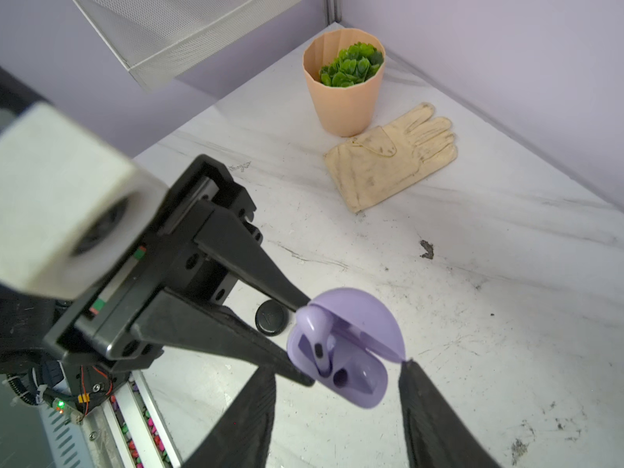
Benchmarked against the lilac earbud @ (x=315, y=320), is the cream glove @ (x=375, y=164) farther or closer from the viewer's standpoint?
Farther.
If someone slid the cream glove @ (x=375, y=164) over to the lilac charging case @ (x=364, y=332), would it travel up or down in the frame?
Down.
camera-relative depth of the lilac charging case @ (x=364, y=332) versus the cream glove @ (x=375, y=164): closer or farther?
Closer.
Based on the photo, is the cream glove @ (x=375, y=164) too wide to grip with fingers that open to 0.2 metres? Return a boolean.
False
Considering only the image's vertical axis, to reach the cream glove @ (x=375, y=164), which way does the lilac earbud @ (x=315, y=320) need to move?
Up.
